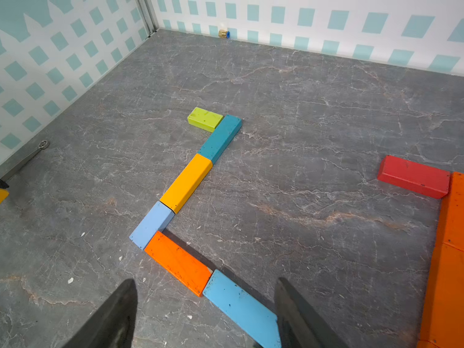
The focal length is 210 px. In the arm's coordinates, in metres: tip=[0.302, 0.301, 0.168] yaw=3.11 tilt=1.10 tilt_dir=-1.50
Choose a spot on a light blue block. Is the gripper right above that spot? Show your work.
Light blue block: pixel (241, 310)
Where the gripper would land: (234, 318)
Gap right in the picture ≈ 0.008 m
Gap up in the picture ≈ 0.006 m
Picture right, in the arm's axes = (cos(yaw), sin(yaw)) = (cos(3.11), sin(3.11)) = (-1.000, 0.032)
Picture up, in the arm's axes = (-sin(yaw), cos(yaw)) = (-0.032, -1.000)
Move = gap right × picture right + gap up × picture up = 0.008 × (-1.000, 0.032) + 0.006 × (-0.032, -1.000) = (-0.008, -0.006) m
Target = tip + move = (0.302, 0.301) + (-0.008, -0.006) = (0.294, 0.295) m
Length of the move = √((-0.008)² + (-0.006)²) = 0.010 m
Lined up (within 0.02 m)? 0.010 < 0.02, so yes
